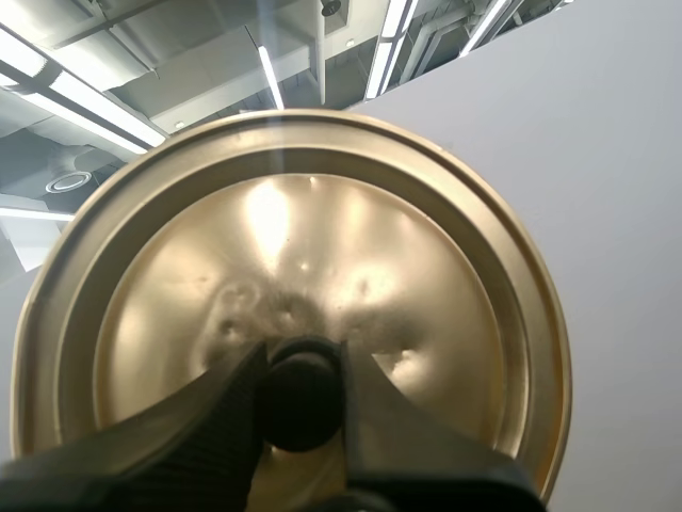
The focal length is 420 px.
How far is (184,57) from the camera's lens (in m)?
2.468

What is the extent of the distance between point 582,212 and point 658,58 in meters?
0.194

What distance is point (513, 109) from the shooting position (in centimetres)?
44.7

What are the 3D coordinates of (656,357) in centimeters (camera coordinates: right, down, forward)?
(32.2, 10.9, 42.7)

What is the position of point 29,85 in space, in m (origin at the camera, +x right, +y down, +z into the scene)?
(-1.067, -0.560, 1.372)

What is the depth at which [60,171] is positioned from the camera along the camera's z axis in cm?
253.2

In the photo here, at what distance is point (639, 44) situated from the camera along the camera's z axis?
450mm

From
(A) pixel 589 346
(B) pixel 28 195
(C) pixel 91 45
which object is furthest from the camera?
(B) pixel 28 195

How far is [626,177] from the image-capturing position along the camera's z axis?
433 mm

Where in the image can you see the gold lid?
(288, 255)

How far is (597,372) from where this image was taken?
42.5cm

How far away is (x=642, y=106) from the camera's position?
441 millimetres

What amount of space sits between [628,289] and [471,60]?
295 mm

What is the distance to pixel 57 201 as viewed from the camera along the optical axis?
101.62 inches

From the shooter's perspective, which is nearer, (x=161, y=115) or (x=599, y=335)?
(x=599, y=335)

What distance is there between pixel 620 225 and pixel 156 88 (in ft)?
9.206

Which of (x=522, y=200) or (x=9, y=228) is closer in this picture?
(x=522, y=200)

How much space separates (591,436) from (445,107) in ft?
1.246
